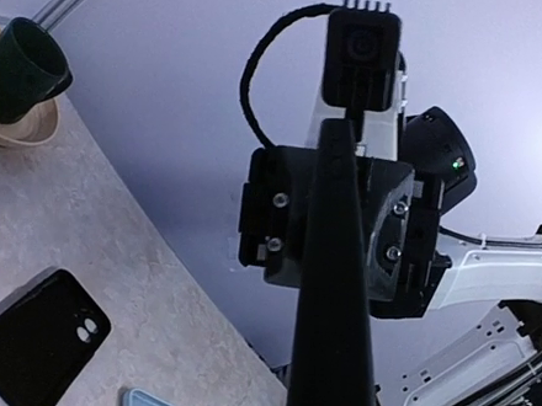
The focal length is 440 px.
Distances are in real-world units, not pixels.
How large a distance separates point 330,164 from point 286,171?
91 mm

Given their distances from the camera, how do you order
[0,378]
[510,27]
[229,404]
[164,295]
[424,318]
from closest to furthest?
[0,378]
[229,404]
[164,295]
[510,27]
[424,318]

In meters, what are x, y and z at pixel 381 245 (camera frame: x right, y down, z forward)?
(0.048, 0.019, 0.187)

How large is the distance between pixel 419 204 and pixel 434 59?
1.602 ft

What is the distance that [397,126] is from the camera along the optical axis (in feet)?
0.725

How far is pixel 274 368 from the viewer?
72.4cm

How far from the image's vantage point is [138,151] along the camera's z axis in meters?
0.689

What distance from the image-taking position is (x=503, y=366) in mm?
455

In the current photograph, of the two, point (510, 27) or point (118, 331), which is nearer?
point (118, 331)

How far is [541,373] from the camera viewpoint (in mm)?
664

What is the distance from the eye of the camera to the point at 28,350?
0.945 ft

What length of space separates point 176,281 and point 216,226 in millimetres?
142

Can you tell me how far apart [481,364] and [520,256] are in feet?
0.560

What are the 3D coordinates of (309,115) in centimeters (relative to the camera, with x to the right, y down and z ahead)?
(5.7, -13.3, 64.9)

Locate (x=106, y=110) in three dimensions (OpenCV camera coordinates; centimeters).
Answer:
(-27.5, -15.4, 68.1)

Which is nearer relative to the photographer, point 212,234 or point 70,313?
point 70,313

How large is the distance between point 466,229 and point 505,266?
1.037 feet

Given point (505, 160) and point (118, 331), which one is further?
point (505, 160)

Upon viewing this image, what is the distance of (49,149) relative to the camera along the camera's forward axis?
0.484 meters

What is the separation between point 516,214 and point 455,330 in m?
0.232

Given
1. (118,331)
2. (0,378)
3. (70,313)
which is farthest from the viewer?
(118,331)

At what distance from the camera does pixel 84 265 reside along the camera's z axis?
0.425m

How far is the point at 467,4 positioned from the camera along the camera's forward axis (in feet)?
1.927
